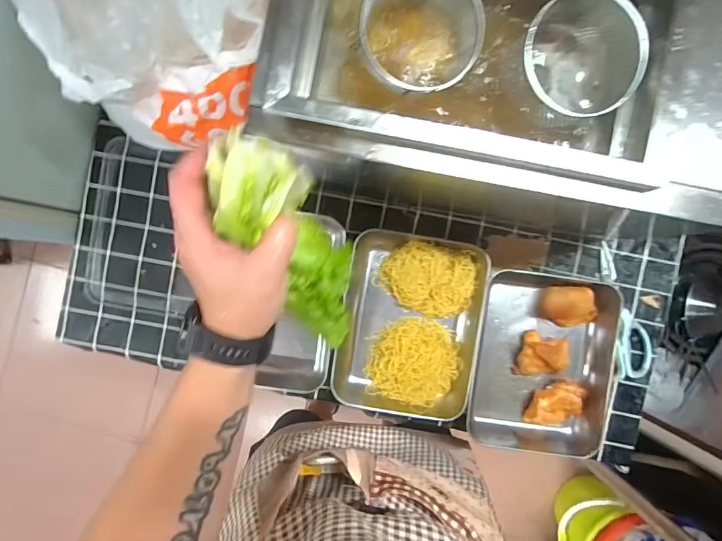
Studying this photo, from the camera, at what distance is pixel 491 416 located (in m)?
0.62

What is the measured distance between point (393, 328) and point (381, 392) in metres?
0.10

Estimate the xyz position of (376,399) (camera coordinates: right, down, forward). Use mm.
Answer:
(23, 194, 619)

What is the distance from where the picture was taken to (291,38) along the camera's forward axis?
369 millimetres

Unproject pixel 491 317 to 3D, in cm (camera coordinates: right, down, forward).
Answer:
(19.7, 7.0, 62.3)

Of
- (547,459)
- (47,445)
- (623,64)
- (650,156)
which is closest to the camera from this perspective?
(650,156)

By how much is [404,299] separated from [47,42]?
1.594 feet

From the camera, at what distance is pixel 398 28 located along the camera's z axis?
0.45 meters

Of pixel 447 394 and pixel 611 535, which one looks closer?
pixel 447 394

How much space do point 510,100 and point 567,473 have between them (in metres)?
1.38

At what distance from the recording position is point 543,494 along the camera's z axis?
54.27 inches

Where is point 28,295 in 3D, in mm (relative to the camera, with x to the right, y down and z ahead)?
(-1099, 83, 1360)

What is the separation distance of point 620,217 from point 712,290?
34.78 inches

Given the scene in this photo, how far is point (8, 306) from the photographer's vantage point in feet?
4.52

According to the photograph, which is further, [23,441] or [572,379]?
[23,441]

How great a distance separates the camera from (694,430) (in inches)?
47.23

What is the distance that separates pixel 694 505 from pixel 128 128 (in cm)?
158.9

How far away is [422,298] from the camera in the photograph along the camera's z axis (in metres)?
0.60

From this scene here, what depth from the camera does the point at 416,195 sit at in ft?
2.04

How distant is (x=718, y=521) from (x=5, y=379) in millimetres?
2215

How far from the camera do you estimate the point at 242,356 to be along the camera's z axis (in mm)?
298

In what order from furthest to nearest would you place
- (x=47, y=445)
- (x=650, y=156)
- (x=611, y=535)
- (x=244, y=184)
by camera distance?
1. (x=47, y=445)
2. (x=611, y=535)
3. (x=650, y=156)
4. (x=244, y=184)

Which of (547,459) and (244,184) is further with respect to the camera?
(547,459)
